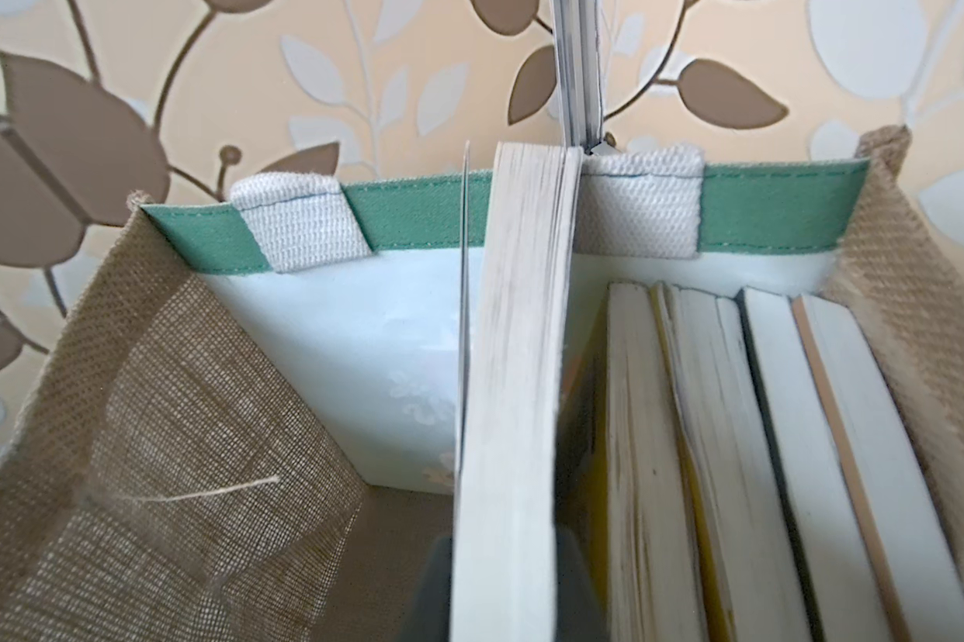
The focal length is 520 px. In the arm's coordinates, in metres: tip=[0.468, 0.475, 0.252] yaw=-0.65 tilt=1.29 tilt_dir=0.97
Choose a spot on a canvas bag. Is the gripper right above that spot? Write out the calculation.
Canvas bag: pixel (84, 615)
Going straight down, the gripper lands at: (491, 568)
Offset right in the image ≈ -0.154 m
Offset up in the image ≈ 0.020 m (as if seen from straight overhead; perspective puts the point's pixel below the landing spot)
Image right, in the arm's axes = (cos(yaw), sin(yaw)) = (cos(-0.65), sin(-0.65)) = (0.796, -0.605)
Image up, in the arm's axes = (-sin(yaw), cos(yaw)) = (0.605, 0.796)
Move = offset right × image right + offset up × image up = -0.154 × (0.796, -0.605) + 0.020 × (0.605, 0.796) = (-0.110, 0.109) m
New position = tip + move = (0.468, 0.475) + (-0.110, 0.109) = (0.358, 0.584) m
Length of the move = √((-0.110)² + 0.109²) = 0.155 m
Lined up (within 0.02 m)? 0.155 ≥ 0.02, so no
